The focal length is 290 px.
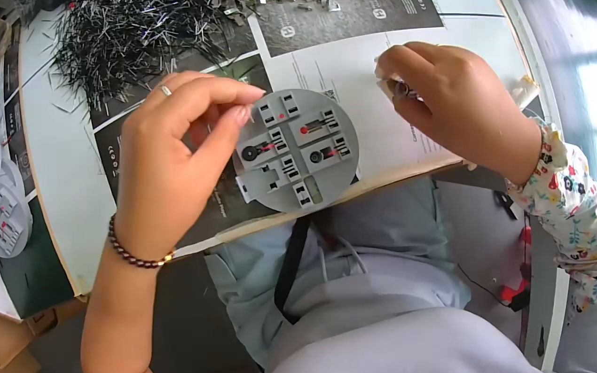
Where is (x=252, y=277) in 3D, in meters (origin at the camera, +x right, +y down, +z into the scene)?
(-0.068, 0.130, 0.398)

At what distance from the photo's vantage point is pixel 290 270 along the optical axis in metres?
0.397

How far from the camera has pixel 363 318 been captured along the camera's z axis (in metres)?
0.293

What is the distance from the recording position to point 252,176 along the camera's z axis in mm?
237

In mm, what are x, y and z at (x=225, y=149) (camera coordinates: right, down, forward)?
(-45, -24, 177)

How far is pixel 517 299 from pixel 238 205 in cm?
75.4

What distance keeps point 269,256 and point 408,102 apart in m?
0.282

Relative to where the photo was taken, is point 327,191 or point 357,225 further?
point 357,225

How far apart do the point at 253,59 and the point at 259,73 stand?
15 mm

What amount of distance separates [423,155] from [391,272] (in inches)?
6.77

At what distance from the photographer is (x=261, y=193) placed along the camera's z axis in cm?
23.8

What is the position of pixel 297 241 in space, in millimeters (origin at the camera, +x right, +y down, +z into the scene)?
(-1, 82, 427)

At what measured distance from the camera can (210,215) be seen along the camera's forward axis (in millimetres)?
252

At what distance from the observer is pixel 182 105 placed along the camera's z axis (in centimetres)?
14.5

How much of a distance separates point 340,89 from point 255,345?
37.3cm

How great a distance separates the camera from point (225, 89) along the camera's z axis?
16.5cm

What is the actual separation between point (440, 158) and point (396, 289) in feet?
0.568

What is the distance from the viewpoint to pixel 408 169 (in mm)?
254

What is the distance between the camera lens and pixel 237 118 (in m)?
0.183
